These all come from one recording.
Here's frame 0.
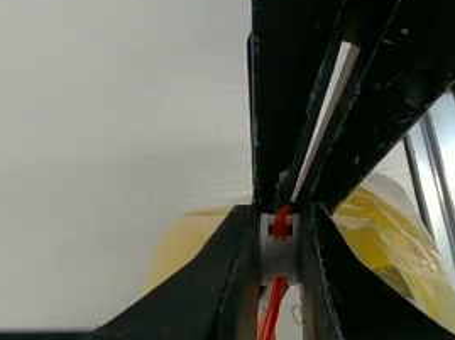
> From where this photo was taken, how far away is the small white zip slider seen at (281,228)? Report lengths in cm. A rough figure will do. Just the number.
16
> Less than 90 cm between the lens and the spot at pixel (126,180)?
yes
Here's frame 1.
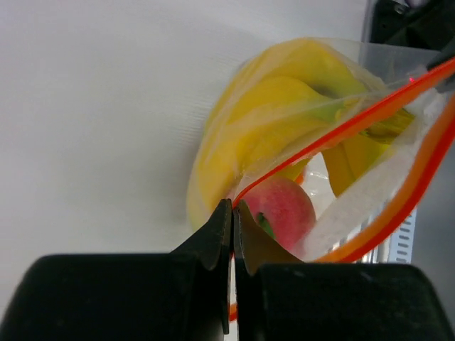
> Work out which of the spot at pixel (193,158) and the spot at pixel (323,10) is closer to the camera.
spot at pixel (193,158)
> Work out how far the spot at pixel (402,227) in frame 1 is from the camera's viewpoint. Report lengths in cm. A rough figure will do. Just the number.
40
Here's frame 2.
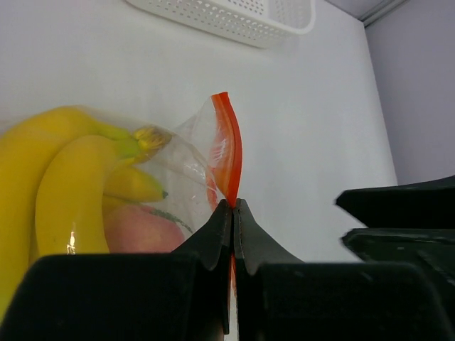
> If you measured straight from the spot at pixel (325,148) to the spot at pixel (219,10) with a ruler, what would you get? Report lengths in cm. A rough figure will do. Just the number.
32
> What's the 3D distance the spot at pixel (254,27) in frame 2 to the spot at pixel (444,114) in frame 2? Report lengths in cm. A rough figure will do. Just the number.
52
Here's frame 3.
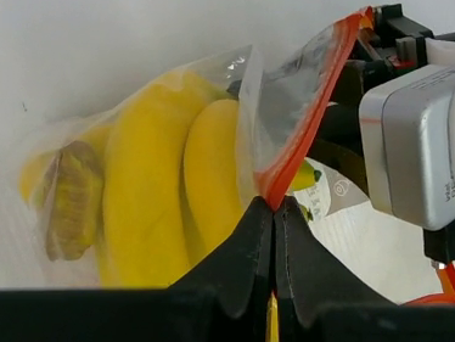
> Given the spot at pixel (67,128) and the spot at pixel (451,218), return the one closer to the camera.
spot at pixel (451,218)
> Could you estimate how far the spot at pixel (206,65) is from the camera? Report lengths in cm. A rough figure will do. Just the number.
34
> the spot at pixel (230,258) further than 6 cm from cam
yes
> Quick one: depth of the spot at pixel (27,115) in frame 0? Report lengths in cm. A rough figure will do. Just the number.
49
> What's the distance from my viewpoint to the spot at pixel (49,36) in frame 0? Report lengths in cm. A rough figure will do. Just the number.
51
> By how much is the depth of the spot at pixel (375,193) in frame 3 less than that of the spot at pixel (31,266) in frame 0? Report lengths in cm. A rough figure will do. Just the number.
30
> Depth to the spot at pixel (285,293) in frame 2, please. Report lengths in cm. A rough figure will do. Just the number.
3
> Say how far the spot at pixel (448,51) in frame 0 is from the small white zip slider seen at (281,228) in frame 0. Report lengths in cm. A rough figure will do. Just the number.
6
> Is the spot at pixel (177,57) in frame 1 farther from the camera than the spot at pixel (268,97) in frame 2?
no
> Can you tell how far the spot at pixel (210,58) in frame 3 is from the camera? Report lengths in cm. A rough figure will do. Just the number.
35
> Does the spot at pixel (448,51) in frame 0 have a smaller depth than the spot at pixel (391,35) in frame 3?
yes
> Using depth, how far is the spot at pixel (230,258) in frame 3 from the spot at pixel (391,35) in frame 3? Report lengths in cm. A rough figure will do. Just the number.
17
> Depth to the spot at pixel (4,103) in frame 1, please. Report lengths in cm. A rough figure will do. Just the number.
30
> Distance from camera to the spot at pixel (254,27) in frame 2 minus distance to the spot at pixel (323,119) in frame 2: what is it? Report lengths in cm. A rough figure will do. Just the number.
-14
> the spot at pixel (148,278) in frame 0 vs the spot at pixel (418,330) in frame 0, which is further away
spot at pixel (148,278) in frame 0
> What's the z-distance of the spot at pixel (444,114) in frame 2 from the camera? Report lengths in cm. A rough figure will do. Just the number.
65
